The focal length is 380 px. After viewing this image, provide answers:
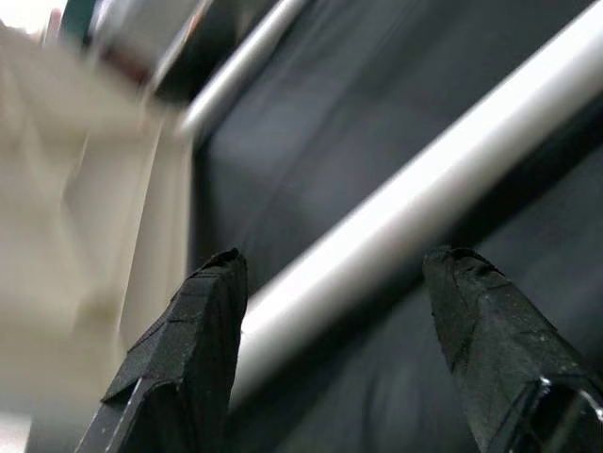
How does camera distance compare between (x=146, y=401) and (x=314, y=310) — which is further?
(x=314, y=310)

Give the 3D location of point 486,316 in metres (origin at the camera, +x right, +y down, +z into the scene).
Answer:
(0.034, 0.017, 0.071)

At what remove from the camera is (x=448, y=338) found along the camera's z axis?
0.289 feet

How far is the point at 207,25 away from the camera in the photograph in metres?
0.860

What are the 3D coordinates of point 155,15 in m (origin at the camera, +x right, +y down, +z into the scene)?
(-0.332, -0.471, 0.847)

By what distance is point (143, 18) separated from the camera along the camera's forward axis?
840mm

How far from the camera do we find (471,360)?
0.250 ft

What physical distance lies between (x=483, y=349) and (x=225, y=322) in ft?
0.171

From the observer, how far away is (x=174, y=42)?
862 millimetres

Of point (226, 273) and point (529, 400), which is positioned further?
point (226, 273)

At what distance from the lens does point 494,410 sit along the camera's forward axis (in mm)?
68

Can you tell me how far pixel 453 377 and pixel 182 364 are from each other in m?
0.059

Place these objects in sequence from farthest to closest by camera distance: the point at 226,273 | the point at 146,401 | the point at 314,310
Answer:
the point at 314,310
the point at 226,273
the point at 146,401

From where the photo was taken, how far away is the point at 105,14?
816mm

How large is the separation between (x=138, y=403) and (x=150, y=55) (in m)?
0.961

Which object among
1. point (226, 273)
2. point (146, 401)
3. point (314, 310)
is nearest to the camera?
point (146, 401)

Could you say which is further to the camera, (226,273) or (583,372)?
(226,273)

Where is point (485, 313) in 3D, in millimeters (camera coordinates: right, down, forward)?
(34, 17, 71)

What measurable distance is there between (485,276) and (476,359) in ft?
0.055

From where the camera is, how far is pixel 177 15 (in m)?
0.857

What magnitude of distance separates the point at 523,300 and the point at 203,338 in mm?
60

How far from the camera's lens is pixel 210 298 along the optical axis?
0.075 meters
